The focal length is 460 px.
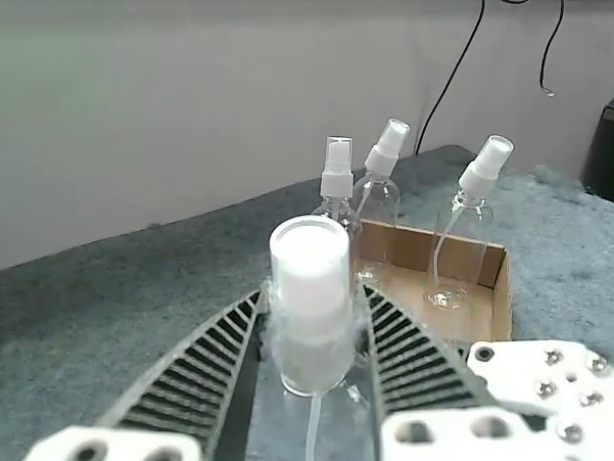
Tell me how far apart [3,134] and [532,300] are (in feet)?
1.506

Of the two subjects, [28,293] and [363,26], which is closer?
[28,293]

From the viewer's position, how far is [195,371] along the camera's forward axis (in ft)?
0.308

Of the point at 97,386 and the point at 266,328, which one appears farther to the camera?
the point at 97,386

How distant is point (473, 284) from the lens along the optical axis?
39.3cm

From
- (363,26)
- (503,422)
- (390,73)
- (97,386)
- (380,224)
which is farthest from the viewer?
(390,73)

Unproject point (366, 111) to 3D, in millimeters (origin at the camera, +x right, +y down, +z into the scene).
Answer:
(79, -159, 619)

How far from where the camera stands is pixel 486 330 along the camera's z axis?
35.3 cm

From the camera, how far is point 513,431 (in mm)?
74

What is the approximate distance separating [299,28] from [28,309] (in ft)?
1.245

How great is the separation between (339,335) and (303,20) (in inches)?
18.21

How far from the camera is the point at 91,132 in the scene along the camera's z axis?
16.55 inches

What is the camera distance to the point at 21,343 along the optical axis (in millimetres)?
339

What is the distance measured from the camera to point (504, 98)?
2.481ft

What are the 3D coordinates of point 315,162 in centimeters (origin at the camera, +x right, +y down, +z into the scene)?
(1.1, -9.0, 60.5)

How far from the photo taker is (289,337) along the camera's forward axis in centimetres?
11.4

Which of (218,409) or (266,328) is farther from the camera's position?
(266,328)

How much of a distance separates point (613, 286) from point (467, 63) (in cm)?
39.8

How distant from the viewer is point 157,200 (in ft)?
1.611

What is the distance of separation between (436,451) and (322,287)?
47 mm

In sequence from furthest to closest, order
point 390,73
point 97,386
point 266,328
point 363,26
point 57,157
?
point 390,73 > point 363,26 > point 57,157 > point 97,386 > point 266,328

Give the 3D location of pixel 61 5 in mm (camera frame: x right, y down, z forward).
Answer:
(-196, -179, 366)

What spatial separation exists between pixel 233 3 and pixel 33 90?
0.199m
